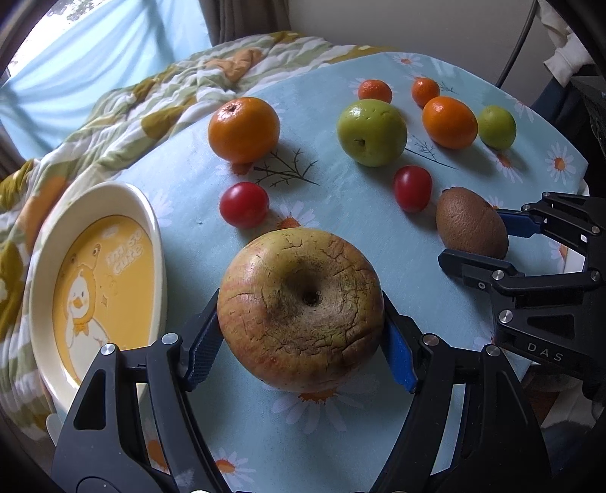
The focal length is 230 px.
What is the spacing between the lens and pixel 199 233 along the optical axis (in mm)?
161

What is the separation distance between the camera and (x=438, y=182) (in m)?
0.171

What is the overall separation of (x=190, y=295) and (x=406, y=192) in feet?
0.526

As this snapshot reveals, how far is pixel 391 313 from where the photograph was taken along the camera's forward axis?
0.091m

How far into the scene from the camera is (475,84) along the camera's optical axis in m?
0.224

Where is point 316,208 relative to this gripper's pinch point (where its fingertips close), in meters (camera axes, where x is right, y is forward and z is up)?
(0.011, 0.034, 0.052)

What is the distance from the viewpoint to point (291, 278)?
81mm

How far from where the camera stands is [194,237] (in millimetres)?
159

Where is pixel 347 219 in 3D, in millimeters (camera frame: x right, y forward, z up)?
(32, 159, 9)

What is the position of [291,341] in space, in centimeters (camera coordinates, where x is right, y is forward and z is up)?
(-0.3, 6.8, -3.4)

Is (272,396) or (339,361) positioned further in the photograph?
(272,396)

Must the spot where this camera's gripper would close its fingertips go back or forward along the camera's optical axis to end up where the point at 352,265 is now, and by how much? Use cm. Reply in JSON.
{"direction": "back", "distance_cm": 4.3}

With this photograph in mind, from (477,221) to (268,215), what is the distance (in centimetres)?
14.1

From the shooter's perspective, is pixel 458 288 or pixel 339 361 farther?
pixel 458 288

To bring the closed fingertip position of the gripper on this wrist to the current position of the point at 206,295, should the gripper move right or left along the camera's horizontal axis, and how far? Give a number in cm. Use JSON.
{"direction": "left", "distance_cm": 6.2}

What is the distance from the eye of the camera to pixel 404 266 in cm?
14.1

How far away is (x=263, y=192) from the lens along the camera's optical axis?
0.149 metres

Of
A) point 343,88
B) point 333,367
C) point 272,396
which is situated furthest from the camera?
point 343,88

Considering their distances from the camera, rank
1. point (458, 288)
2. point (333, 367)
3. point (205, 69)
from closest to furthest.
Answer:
point (333, 367), point (458, 288), point (205, 69)

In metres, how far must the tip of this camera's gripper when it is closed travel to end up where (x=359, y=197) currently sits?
0.082

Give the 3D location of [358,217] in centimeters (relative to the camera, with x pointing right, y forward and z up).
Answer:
(4.0, 15.9, 1.0)

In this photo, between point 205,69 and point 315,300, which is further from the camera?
point 205,69

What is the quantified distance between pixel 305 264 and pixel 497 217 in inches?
5.21

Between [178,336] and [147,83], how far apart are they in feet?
3.584

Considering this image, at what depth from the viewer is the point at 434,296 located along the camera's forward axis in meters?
0.130

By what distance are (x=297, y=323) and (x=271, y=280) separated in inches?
0.67

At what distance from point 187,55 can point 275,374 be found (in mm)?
1557
